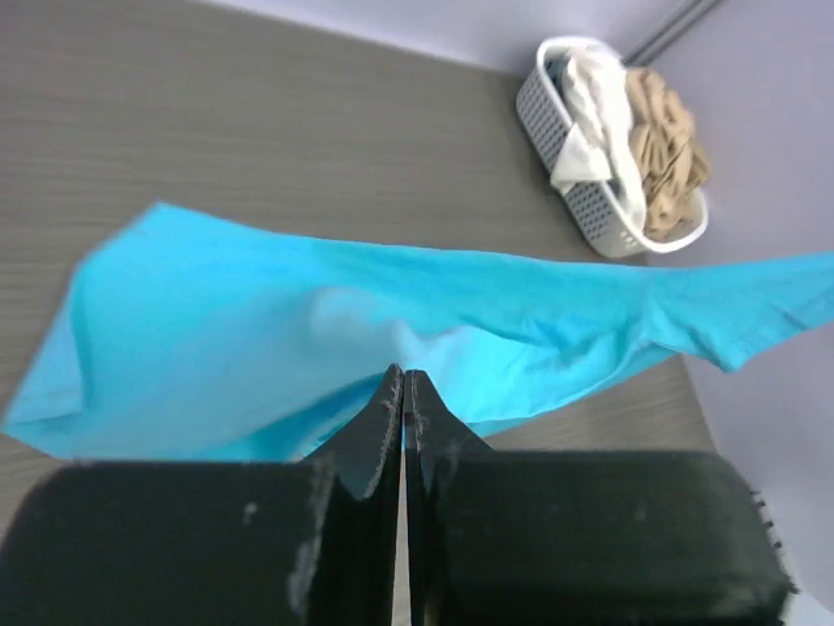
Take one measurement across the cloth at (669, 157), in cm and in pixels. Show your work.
Actual size ≈ 21.7 cm
Edge pixels: (654, 72), (681, 219)
Size in the image = √((681 - 654)² + (219 - 72)²) = 149 px
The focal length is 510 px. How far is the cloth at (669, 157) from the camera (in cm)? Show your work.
Distance = focal length · actual size / size in the image = 510 · 21.7 / 149 = 74.3 cm
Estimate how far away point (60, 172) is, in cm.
43.2
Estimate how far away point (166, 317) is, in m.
0.42
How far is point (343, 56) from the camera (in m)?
0.64
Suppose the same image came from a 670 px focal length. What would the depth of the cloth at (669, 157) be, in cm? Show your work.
Distance = focal length · actual size / size in the image = 670 · 21.7 / 149 = 97.6 cm
